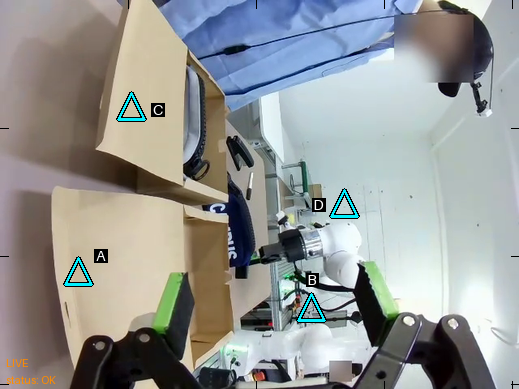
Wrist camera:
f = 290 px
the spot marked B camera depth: 2.49 m.
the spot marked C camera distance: 0.27 m.
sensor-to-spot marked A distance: 0.24 m.
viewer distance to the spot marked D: 3.51 m.
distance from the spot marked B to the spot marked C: 2.54 m.
